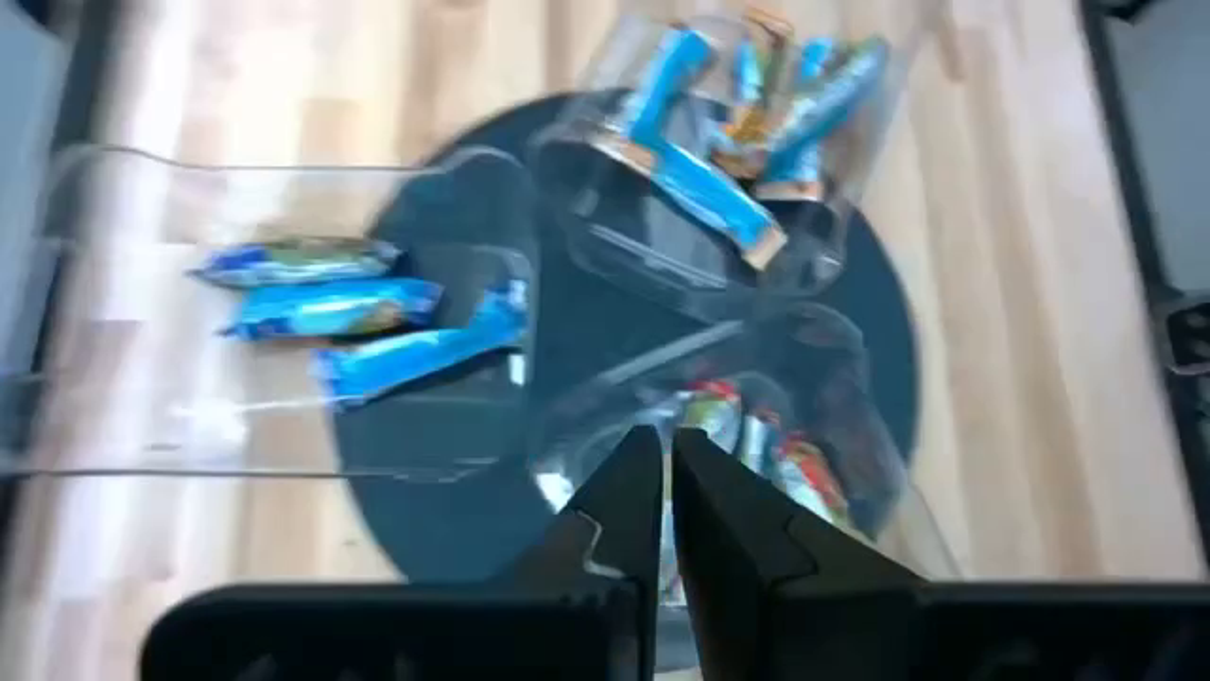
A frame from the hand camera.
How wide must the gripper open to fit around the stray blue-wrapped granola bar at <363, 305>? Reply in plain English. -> Probably around 32 millimeters.
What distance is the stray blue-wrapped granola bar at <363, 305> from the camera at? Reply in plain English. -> 372 millimeters or so.
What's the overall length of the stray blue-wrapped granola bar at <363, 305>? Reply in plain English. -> Roughly 120 millimeters.
